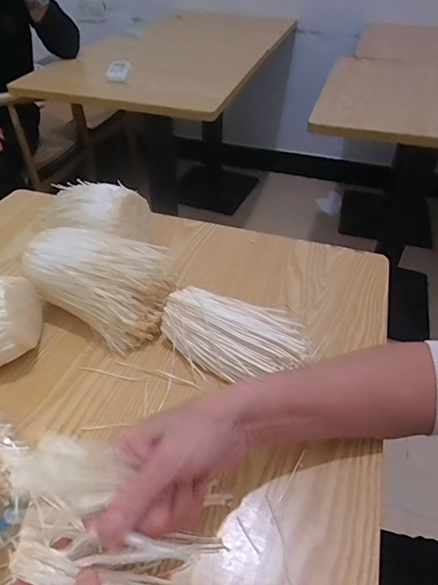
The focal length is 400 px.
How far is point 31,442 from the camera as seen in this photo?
0.354 meters

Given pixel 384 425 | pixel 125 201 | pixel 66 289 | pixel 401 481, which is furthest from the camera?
pixel 401 481

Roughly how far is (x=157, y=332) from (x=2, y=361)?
0.153 m

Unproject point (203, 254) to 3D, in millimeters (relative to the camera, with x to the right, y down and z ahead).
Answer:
(-21, -51, 549)

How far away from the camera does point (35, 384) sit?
0.404 meters

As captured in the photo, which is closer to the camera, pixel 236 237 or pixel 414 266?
pixel 236 237

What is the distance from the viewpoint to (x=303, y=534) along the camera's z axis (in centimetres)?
30.4

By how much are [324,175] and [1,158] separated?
161.2 centimetres

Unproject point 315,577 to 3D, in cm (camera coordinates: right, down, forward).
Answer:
(6.7, 19.9, 28.2)

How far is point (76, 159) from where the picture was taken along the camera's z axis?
1.815 m

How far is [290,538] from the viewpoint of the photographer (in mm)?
302

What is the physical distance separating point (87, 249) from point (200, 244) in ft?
0.598

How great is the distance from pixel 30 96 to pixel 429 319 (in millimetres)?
1728

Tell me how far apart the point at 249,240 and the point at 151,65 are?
3.451 ft

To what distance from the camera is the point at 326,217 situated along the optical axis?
82.46 inches

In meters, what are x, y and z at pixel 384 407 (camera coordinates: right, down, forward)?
(0.134, 0.093, 0.327)

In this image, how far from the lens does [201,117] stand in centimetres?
103.4

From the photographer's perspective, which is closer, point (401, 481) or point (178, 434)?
point (178, 434)

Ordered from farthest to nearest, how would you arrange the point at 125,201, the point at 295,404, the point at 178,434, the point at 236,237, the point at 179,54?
the point at 179,54 > the point at 236,237 > the point at 125,201 > the point at 295,404 > the point at 178,434

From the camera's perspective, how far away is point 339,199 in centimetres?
233.8

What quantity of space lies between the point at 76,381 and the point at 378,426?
285 mm

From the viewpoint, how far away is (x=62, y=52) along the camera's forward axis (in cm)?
132.4

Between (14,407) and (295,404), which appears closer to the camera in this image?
(295,404)
